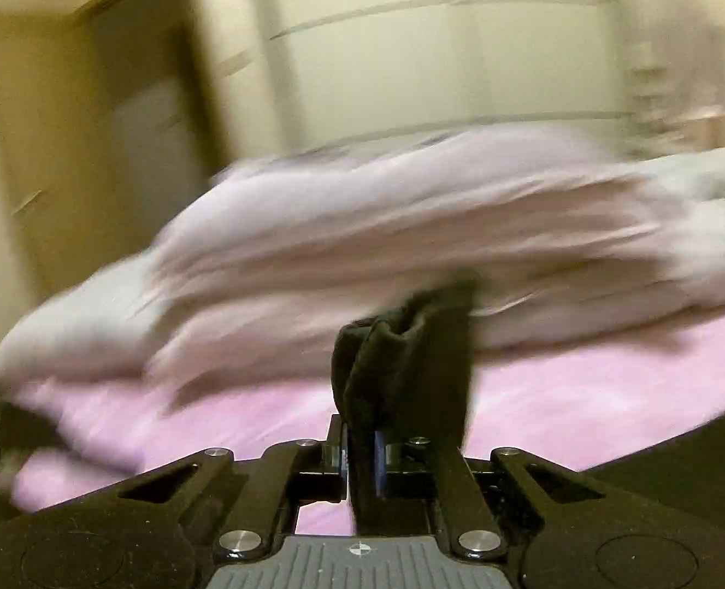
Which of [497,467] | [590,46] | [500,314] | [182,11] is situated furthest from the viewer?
[182,11]

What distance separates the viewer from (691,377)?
14.32 inches

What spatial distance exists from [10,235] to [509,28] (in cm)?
295.6

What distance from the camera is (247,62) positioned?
189.2 cm

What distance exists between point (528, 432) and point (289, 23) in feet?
7.232

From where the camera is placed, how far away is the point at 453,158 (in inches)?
18.83

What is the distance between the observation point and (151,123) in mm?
2325

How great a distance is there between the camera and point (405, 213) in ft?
1.516

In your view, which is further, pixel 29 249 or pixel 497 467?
pixel 29 249

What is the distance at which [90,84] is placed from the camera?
6.934 ft

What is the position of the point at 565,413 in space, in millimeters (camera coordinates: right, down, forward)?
(221, 123, 389)

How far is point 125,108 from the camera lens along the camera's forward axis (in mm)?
2292

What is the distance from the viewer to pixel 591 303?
456mm

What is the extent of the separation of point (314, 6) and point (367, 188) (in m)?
1.907

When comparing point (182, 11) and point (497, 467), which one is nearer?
point (497, 467)

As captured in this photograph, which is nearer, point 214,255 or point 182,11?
point 214,255

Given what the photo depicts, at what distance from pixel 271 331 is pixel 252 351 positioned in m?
0.042

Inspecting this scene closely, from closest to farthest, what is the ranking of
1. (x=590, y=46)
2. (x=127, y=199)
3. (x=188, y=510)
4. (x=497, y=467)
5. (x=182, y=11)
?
1. (x=188, y=510)
2. (x=497, y=467)
3. (x=590, y=46)
4. (x=182, y=11)
5. (x=127, y=199)

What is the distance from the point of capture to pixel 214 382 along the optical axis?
549 mm

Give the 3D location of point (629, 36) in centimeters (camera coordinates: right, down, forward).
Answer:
(138.2, -137.7, 145.8)

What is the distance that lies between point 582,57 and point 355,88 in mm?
1203

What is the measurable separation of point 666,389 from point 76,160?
3015mm

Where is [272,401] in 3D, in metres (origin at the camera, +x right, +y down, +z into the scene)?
(-0.122, 0.145, 0.532)
